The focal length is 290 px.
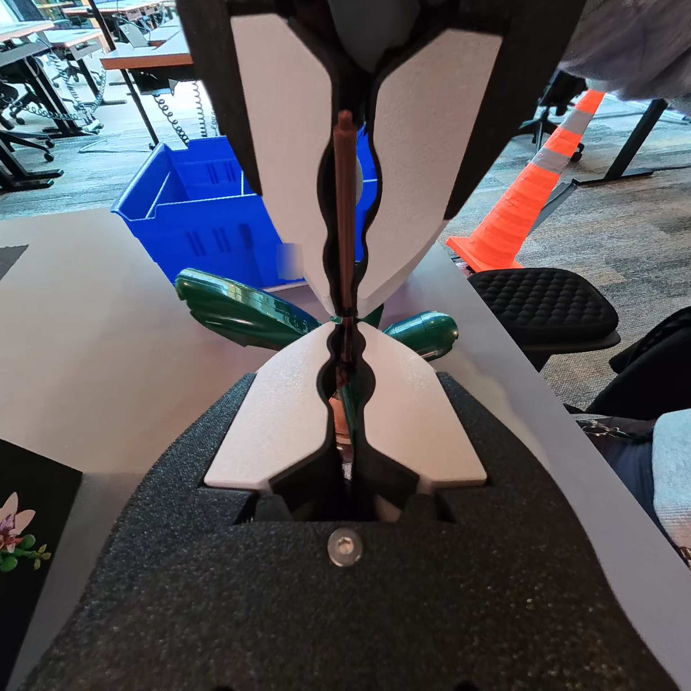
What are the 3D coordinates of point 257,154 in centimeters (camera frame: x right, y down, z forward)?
(-2.7, -5.8, 8.9)

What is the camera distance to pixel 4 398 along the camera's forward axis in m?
0.260

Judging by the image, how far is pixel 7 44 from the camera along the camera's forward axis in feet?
7.117

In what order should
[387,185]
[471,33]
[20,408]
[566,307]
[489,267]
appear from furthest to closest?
[489,267] → [566,307] → [20,408] → [387,185] → [471,33]

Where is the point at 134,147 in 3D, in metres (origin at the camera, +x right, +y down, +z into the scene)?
(-1.982, -1.853, 2.717)

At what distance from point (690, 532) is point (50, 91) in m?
4.663

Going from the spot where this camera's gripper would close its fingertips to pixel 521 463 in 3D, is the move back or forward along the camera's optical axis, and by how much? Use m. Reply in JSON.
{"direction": "back", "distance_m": 0.077}

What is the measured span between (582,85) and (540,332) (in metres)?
2.588

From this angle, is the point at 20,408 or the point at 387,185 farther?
the point at 20,408

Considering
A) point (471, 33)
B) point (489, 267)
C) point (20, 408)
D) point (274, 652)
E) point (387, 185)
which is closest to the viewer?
point (274, 652)

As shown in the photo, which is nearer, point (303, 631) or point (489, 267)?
point (303, 631)

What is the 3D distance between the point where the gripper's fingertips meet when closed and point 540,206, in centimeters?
140.0

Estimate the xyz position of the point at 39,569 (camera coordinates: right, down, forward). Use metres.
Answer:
(-0.184, 0.135, 0.174)

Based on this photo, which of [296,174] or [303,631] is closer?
[303,631]

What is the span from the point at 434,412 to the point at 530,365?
0.762 ft

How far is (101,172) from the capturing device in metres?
2.376

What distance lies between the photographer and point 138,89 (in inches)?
50.04

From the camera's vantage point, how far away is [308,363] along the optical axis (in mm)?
100

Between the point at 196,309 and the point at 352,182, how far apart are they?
71 mm

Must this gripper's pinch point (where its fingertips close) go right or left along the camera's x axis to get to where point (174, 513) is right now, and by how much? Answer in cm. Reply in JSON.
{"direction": "left", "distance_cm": 3.5}

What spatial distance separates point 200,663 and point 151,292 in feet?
1.284

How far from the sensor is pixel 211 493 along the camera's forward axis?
0.062 m

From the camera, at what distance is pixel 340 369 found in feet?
0.449

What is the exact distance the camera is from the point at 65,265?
39.0cm

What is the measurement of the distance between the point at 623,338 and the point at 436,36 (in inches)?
60.36

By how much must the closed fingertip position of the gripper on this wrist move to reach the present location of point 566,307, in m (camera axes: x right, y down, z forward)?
(0.275, -0.038, 0.217)

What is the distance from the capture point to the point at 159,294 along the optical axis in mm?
345
